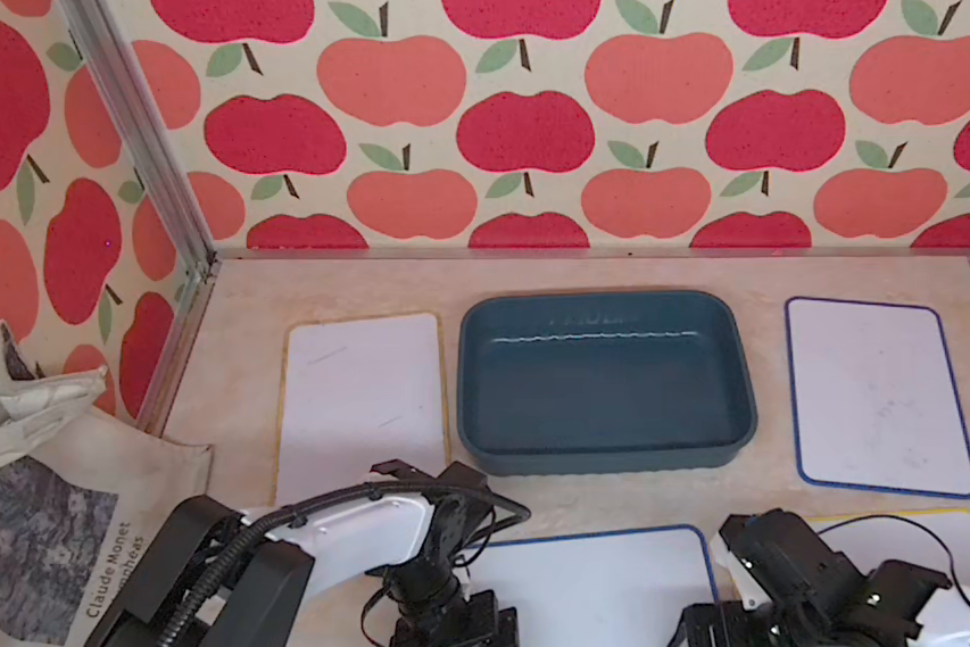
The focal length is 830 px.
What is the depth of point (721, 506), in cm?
97.5
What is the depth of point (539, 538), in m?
0.95
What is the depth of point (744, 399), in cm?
98.7
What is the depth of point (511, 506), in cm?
76.7
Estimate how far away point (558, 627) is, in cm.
89.2
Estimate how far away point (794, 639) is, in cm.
69.8
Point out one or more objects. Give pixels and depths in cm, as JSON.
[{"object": "beige printed tote bag", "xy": [30, 515], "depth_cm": 82.2}]
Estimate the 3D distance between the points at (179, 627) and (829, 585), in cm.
47.2
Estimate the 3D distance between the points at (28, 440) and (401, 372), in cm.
43.0
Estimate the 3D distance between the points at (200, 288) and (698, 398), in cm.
75.9
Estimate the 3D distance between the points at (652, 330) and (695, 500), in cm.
25.3
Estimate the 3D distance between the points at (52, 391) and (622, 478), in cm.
61.9
